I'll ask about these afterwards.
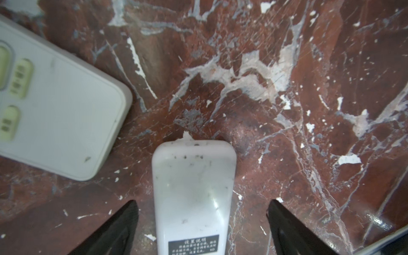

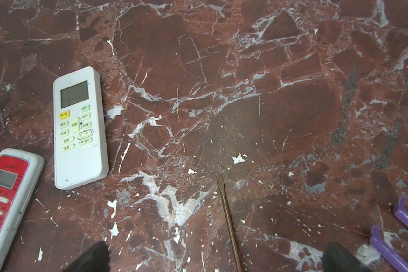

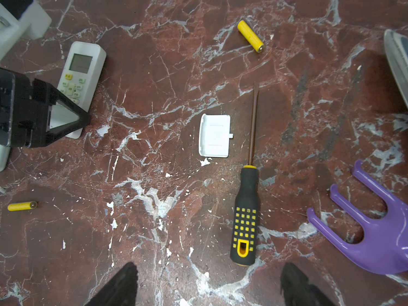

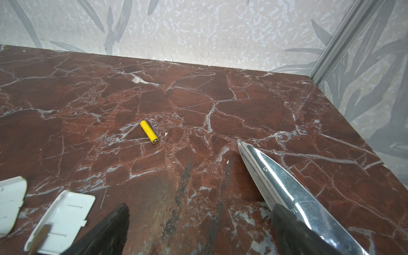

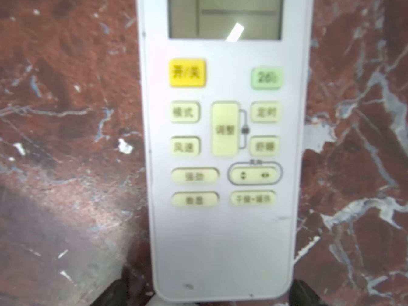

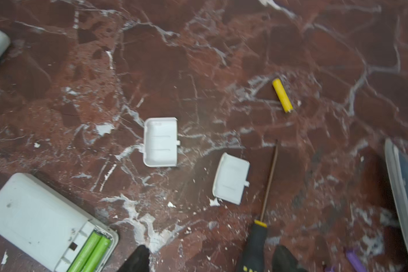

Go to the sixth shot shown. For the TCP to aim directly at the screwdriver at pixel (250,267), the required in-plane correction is 2 inches to the right and 4 inches down.
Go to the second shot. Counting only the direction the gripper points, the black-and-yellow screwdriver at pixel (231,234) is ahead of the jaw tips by 3 inches.
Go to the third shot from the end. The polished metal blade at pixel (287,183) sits 5 inches from the gripper's fingertips.
